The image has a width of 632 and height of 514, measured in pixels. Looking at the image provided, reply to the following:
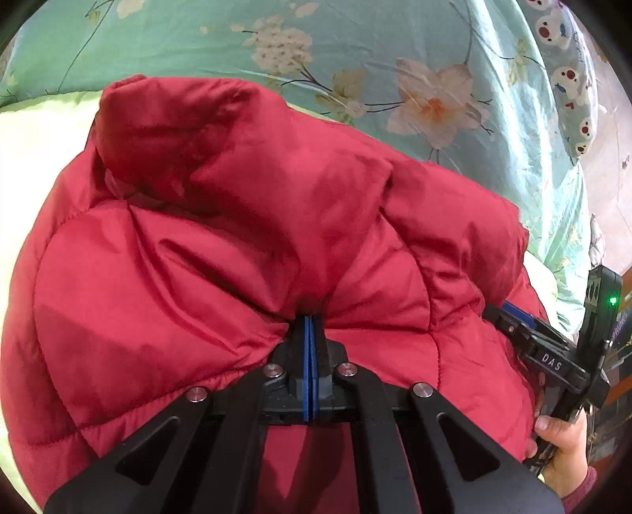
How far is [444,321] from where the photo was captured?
0.116 meters

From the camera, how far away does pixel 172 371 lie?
0.074 metres

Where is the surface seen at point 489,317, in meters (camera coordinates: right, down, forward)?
(0.136, 0.043, 0.140)

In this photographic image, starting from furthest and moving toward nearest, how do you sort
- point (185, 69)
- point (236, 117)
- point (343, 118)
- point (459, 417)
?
point (343, 118)
point (185, 69)
point (236, 117)
point (459, 417)

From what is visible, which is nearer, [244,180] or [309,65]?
[244,180]

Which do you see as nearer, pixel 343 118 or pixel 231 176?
pixel 231 176

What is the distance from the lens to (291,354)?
0.267 feet

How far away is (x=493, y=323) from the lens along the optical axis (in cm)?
13.7

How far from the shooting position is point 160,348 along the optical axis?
7.4cm

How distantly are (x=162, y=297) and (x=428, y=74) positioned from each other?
0.240 meters

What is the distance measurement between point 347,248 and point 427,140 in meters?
0.188

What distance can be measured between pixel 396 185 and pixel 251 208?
0.075 meters

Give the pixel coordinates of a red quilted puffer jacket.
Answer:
(237,237)

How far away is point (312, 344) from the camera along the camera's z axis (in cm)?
8.8

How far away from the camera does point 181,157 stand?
0.087 metres

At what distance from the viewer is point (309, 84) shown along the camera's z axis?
164mm

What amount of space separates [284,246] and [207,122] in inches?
2.40

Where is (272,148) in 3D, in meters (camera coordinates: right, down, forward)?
(-0.012, -0.041, 0.084)
